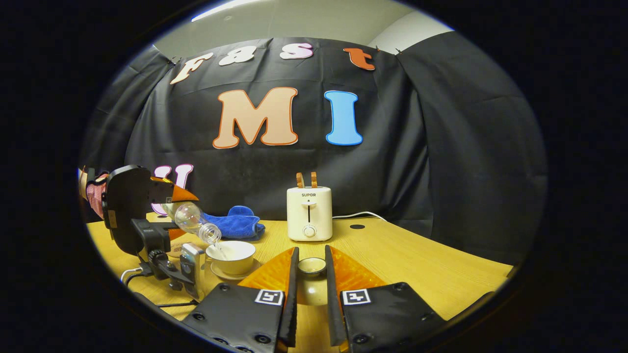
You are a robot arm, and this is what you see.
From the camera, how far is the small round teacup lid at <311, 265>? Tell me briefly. Roughly 12.2 centimeters.
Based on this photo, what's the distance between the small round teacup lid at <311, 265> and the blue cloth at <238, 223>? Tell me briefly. I get 39.8 centimeters.
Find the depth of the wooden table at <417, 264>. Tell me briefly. 22.4 centimeters from the camera.
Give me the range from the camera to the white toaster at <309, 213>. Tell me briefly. 41.4 centimeters or so.
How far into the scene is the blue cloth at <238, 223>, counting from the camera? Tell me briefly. Roughly 43.5 centimeters from the viewpoint.
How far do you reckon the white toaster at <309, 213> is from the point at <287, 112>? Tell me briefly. About 48.3 centimeters.
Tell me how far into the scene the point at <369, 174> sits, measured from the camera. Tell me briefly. I'd estimate 66.2 centimeters.
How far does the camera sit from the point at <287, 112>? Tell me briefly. Its depth is about 60.6 centimeters.
